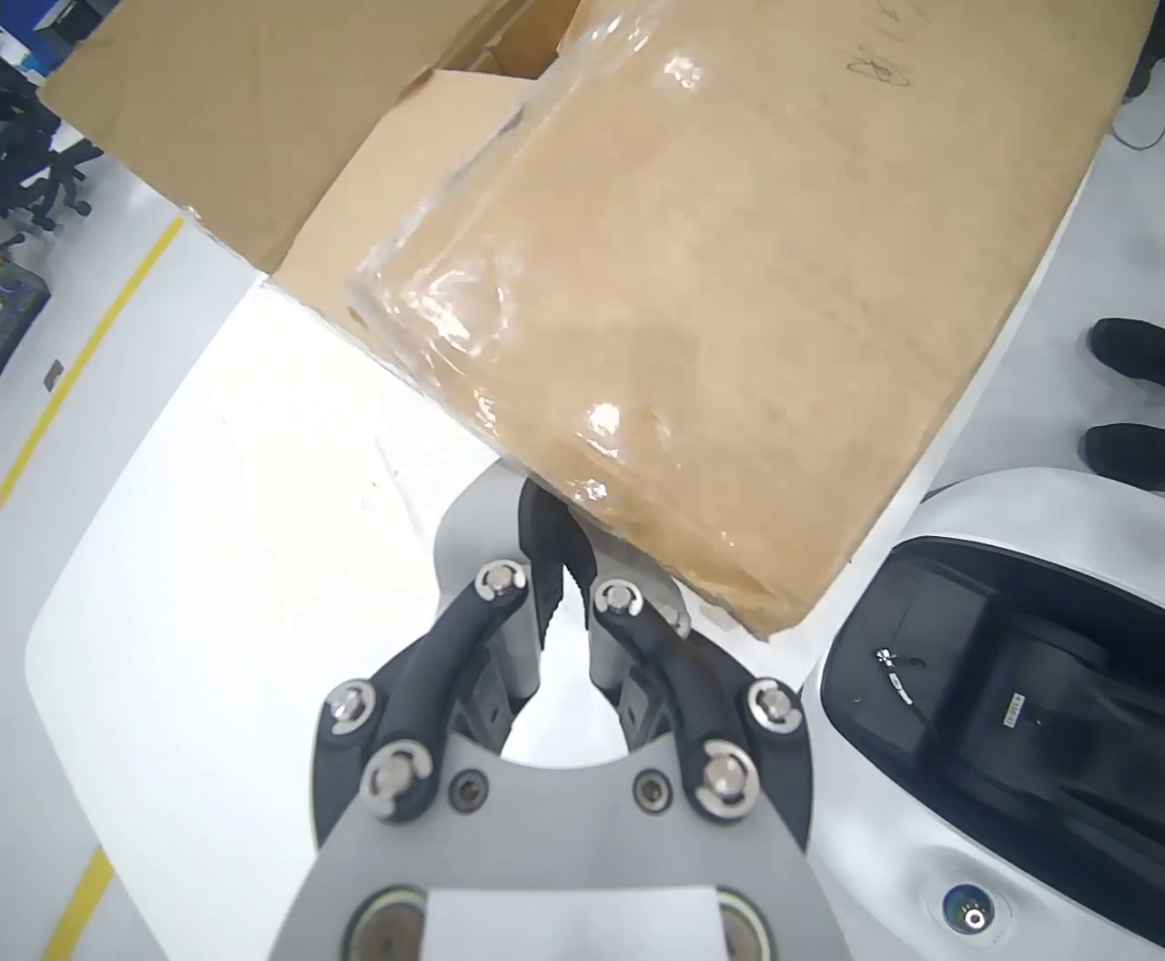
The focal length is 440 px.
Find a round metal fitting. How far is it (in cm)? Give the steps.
Pixel: (503, 575)
Opposite edges: (475, 587), (521, 568)
Size in the image = √((521 − 475)² + (587 − 568)²) = 50 px
Physical size ≈ 1.0 cm
Distance from the camera = focal length × physical size ÷ size in the image = 440 × 1.0 ÷ 50 = 8.8 cm
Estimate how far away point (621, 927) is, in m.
0.046
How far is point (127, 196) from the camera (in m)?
1.805
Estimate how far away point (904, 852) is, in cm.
40.0
